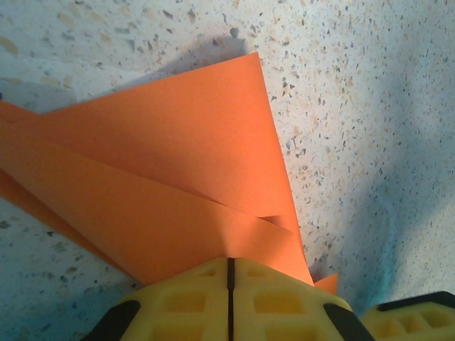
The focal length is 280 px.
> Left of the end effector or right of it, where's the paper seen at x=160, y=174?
left
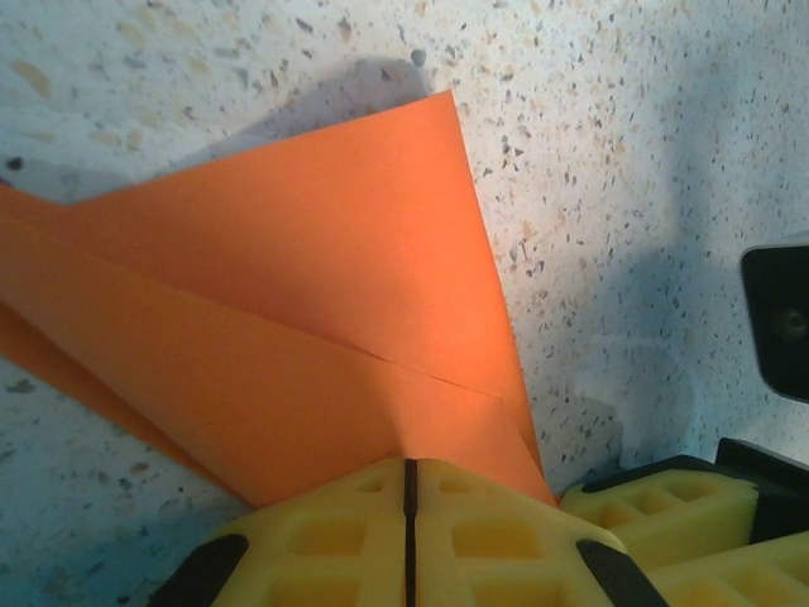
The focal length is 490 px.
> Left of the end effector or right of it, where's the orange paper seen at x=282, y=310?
left
